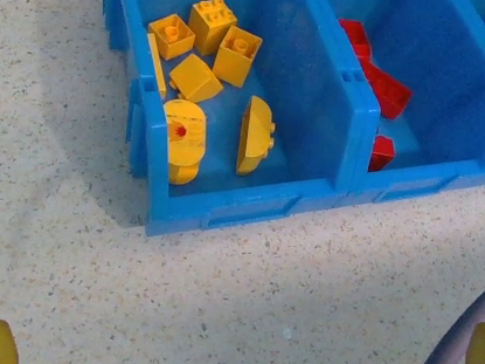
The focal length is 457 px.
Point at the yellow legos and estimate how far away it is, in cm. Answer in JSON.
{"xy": [208, 75], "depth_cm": 40.8}
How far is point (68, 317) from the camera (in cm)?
30.9
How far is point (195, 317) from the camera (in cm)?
33.0
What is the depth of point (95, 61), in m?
0.416
